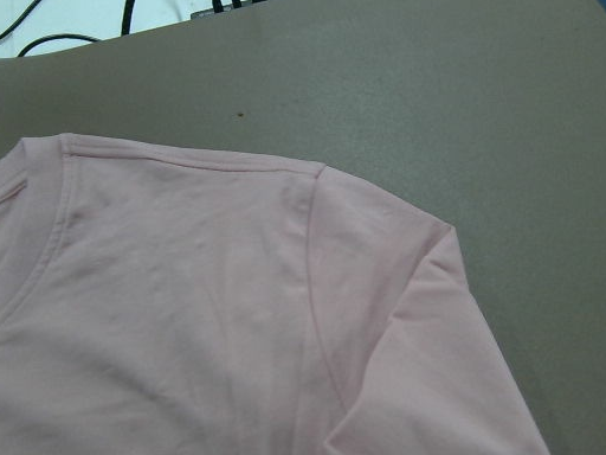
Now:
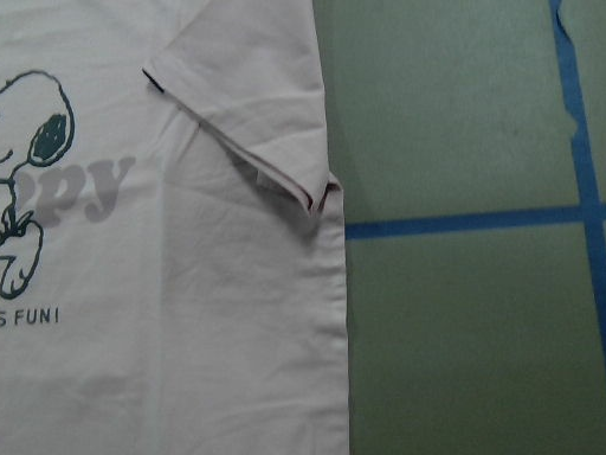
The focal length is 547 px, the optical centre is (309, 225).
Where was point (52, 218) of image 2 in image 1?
out of view
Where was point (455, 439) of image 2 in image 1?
out of view
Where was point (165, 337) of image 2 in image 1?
out of view
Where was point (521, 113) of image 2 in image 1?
out of view
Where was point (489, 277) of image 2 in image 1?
out of view
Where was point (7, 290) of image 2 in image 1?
out of view
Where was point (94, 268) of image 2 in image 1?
out of view
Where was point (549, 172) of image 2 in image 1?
out of view
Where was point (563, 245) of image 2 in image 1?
out of view
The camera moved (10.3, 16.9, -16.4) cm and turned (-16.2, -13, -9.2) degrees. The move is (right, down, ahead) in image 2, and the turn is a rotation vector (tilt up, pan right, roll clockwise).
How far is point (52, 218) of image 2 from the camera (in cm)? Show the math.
Same point in image 1: out of view, so can't triangulate
Depth by eye ≈ 37.1 cm
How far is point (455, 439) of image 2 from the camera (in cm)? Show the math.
Same point in image 1: out of view, so can't triangulate
Depth by eye ≈ 28.7 cm
